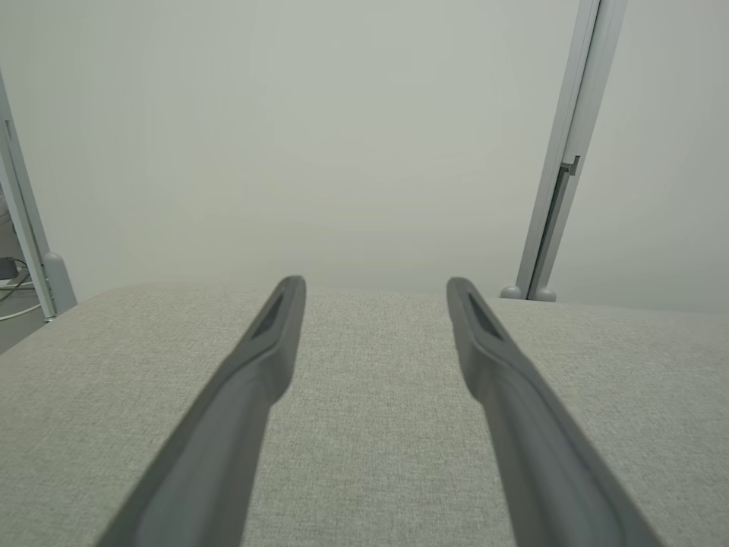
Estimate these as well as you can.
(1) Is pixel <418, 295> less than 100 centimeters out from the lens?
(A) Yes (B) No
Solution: (A) Yes
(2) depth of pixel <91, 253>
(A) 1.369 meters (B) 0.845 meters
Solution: (B) 0.845 meters
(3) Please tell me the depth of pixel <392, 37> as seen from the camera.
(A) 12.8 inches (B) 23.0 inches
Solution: (B) 23.0 inches
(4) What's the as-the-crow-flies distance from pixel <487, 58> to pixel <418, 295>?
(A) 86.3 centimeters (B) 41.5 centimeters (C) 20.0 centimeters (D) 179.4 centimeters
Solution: (B) 41.5 centimeters
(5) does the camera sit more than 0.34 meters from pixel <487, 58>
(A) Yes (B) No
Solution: (A) Yes
